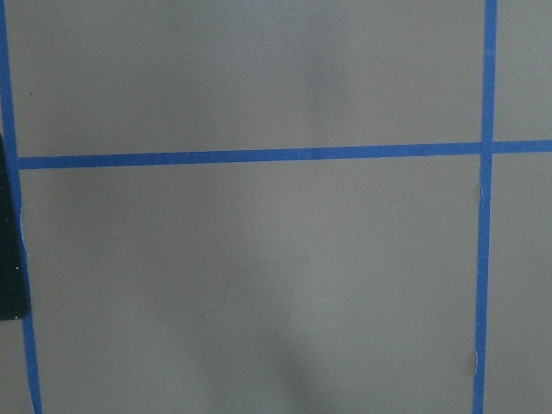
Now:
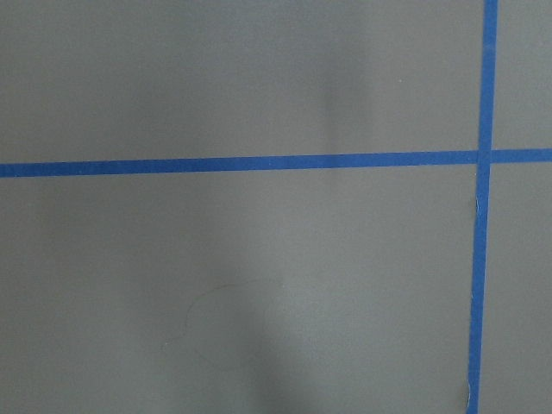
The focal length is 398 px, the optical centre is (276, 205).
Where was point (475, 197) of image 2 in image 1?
[479, 184]
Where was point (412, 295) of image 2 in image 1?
[424, 271]
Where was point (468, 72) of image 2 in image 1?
[472, 74]
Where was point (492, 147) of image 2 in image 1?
[494, 139]
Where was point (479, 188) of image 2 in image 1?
[482, 175]
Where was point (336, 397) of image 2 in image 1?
[357, 363]
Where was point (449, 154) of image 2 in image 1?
[456, 146]
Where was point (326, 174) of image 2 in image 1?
[347, 164]
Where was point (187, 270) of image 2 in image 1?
[226, 249]
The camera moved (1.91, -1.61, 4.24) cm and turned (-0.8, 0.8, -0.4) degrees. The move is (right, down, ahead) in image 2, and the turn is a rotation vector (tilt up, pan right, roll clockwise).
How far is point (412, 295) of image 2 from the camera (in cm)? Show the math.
In image 1: (424, 271)
Lens distortion: small
With the camera's turn undone = (424, 271) rotated by (0.8, -0.8, 0.4) degrees = (417, 266)
Parallax in y = 266 - 295 = -29 px
Pixels from centre = 266 - 205 = 61 px
Depth = (focal length * move down - pixels from centre * move ahead) / parallax = (398 * (-1.61) - 61 * 4.24) / (-29) = (-640.78 - 258.64) / (-29) = -899.42 / (-29) = 31.0 cm
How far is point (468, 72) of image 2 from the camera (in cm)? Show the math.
In image 1: (472, 74)
Lens distortion: small
With the camera's turn undone = (472, 74) rotated by (0.8, -0.8, 0.4) degrees = (467, 70)
Parallax in y = 70 - 72 = -2 px, too small to triangulate
Estimated depth ~ 28.9 cm
